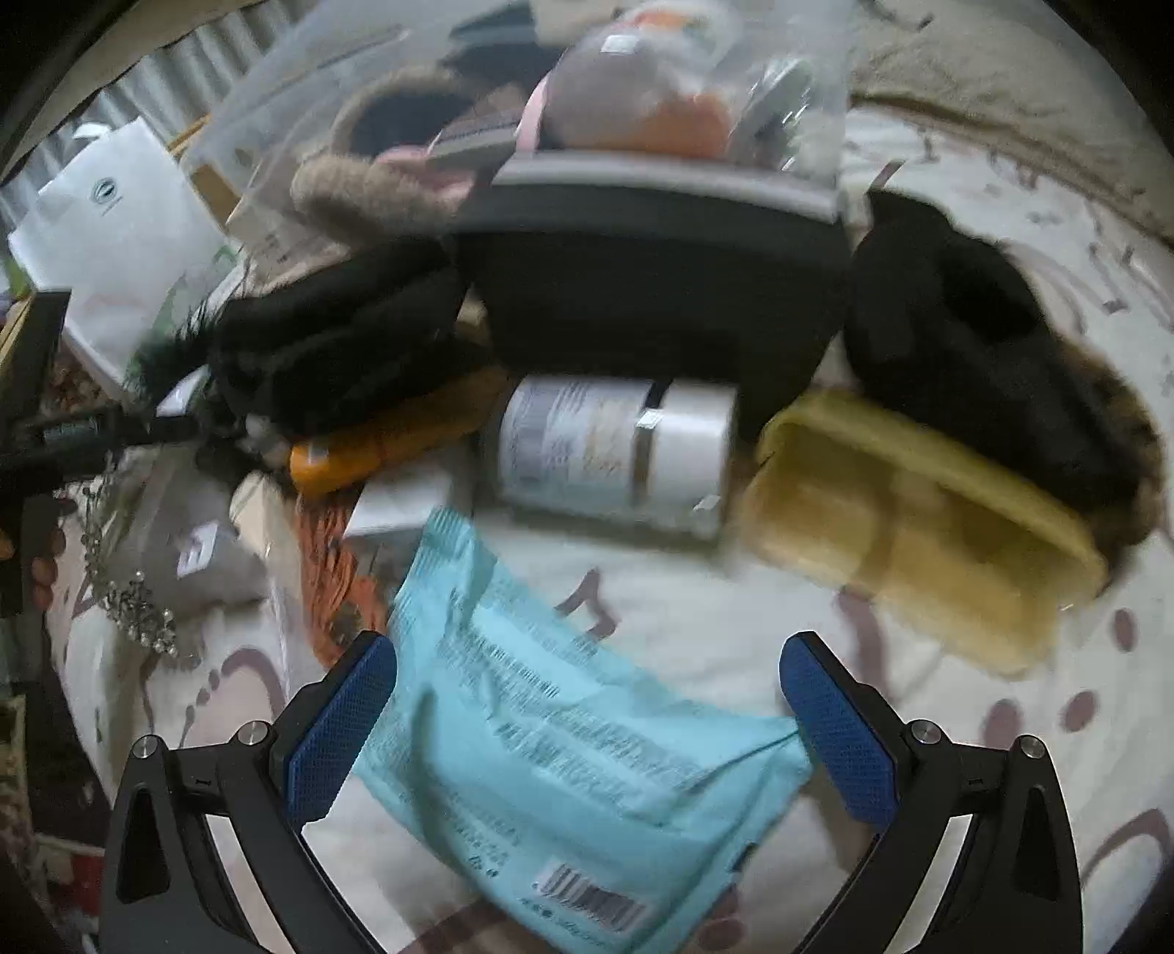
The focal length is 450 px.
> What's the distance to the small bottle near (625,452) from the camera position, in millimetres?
129 millimetres from the camera.
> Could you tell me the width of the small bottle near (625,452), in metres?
That'd be about 0.04 metres.
